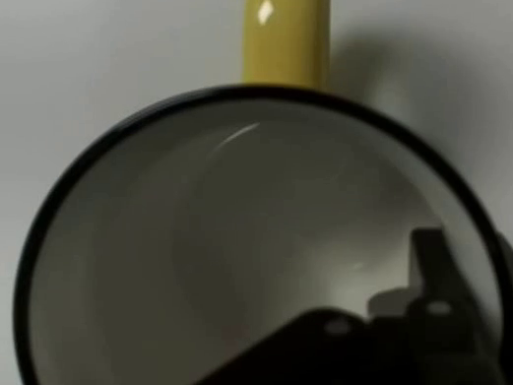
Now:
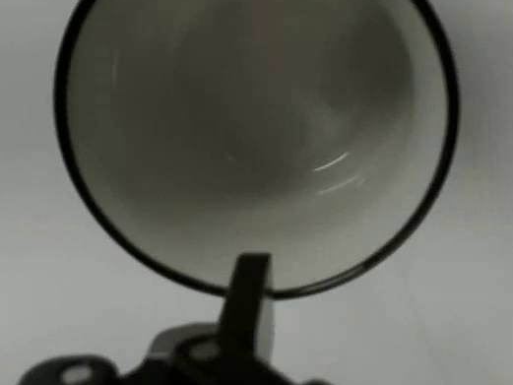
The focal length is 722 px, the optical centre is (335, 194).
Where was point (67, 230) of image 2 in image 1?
out of view
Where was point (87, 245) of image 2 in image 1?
out of view
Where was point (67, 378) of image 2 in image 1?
on the gripper
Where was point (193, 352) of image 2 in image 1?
on the gripper
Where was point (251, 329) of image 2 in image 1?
on the gripper
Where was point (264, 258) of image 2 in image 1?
on the gripper
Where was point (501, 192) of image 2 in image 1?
out of view
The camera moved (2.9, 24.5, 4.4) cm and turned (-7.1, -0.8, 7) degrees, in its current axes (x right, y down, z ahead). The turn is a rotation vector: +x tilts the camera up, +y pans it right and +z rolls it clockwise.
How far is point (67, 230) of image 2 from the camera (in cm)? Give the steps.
Match in image 1: out of view, so can't triangulate
Depth ≈ 28.6 cm
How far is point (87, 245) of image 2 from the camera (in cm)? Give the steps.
Match in image 1: out of view, so can't triangulate
Depth ≈ 28.7 cm
